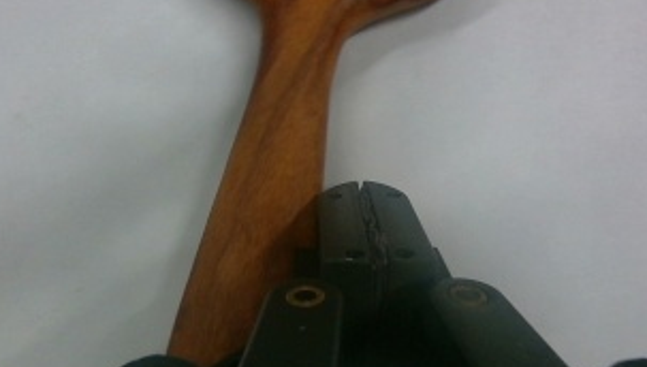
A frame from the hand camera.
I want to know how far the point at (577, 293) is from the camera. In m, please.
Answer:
0.110
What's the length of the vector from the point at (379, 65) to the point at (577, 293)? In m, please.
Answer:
0.075
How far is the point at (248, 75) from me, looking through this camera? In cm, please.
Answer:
12.2
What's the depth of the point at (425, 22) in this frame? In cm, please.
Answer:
12.5
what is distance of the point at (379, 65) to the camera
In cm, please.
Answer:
12.3
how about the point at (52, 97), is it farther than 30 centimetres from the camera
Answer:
No
